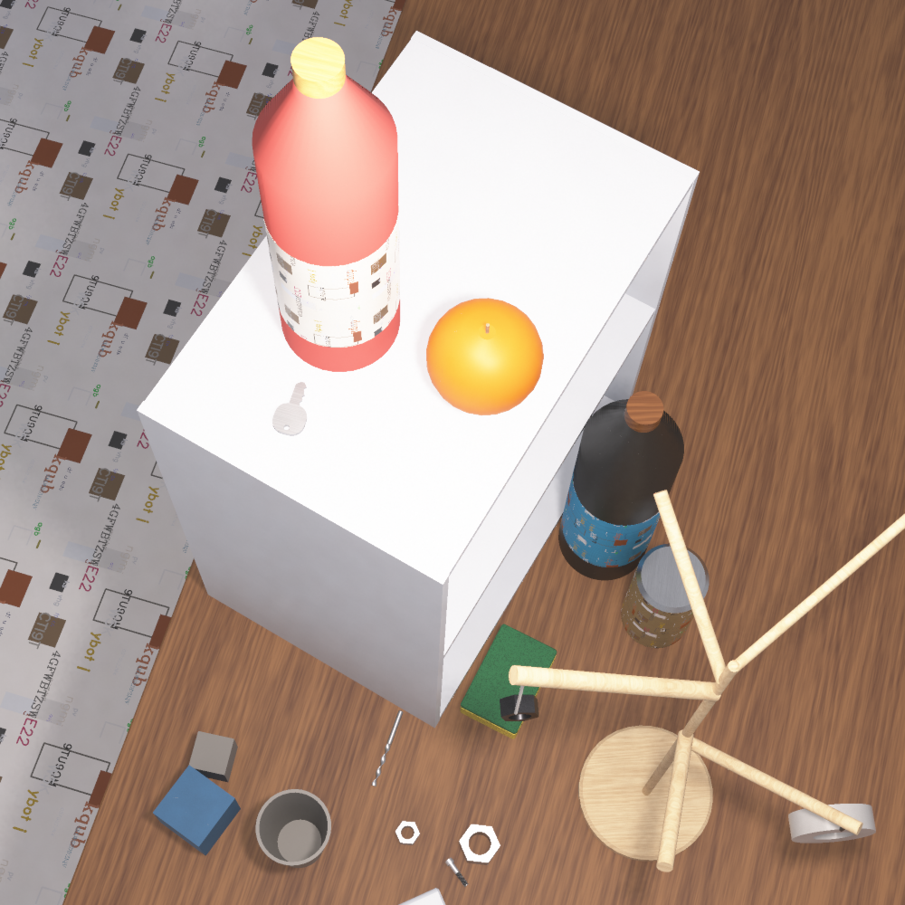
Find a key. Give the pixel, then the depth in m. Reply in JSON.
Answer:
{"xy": [291, 414], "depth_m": 1.143}

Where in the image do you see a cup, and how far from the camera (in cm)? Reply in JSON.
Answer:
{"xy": [293, 828], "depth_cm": 145.4}

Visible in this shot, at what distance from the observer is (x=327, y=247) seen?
99.5 centimetres

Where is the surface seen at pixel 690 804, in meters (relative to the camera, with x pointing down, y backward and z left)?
(0.322, -1.461, -0.219)

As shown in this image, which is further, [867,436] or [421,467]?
[867,436]

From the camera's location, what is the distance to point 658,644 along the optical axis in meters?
1.517

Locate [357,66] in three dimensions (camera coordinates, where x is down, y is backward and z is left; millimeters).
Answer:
(-649, -2681, 159)

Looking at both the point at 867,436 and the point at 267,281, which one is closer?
the point at 267,281

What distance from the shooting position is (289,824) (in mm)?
1455

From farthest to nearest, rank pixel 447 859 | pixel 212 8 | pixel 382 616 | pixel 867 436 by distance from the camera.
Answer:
pixel 212 8 > pixel 867 436 > pixel 447 859 > pixel 382 616

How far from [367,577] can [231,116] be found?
1618mm

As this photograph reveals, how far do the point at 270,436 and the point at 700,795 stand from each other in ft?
1.914

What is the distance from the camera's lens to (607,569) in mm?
1527

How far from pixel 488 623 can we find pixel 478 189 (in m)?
0.477

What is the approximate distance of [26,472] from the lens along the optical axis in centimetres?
238.3

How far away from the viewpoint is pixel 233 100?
8.693ft

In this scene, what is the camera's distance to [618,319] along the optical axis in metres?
1.421

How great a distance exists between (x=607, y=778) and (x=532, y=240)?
0.536m

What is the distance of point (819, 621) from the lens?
1547 millimetres
